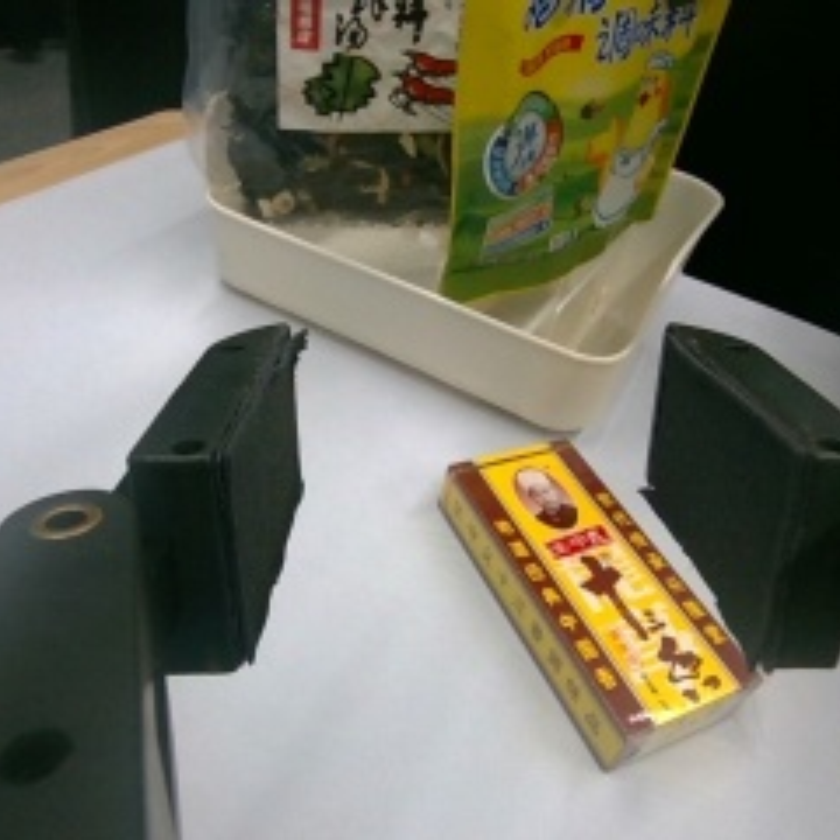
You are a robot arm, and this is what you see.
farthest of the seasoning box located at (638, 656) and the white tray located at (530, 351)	white tray
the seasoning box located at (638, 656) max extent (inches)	4.7
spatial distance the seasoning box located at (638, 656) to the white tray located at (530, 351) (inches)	5.4
